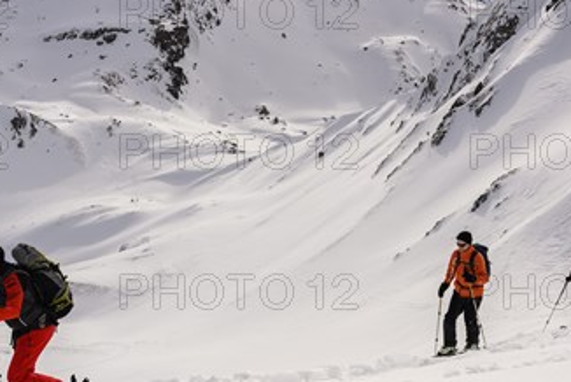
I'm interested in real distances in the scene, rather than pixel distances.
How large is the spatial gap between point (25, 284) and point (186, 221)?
43804mm

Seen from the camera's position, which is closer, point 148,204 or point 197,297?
point 197,297

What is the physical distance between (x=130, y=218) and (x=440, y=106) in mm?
29073

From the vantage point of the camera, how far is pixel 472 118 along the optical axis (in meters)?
33.6

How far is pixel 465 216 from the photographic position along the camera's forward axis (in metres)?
24.8

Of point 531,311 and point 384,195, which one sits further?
point 384,195

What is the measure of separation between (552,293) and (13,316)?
13.2 m

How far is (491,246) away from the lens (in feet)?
70.1

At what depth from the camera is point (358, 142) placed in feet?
177

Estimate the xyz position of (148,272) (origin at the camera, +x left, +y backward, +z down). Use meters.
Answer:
(7.73, -40.31, 4.58)

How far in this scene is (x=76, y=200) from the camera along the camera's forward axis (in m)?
73.8

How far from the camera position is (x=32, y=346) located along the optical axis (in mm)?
9851

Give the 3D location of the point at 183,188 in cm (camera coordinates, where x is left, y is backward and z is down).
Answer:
(1014, -7102, -24)

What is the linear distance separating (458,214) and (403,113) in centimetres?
2896

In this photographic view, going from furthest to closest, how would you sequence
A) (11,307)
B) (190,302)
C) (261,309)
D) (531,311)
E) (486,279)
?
(190,302) → (261,309) → (531,311) → (486,279) → (11,307)

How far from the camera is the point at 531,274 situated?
18726mm

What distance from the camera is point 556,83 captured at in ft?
103

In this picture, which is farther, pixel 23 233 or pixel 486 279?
pixel 23 233

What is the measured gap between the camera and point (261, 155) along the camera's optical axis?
2717 inches

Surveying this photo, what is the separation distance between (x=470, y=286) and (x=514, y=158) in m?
15.6

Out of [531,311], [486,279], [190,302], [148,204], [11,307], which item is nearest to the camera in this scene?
[11,307]

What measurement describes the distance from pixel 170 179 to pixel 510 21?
138 feet

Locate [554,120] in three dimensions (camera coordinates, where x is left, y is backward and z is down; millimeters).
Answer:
(-10829, -28883, -2852)
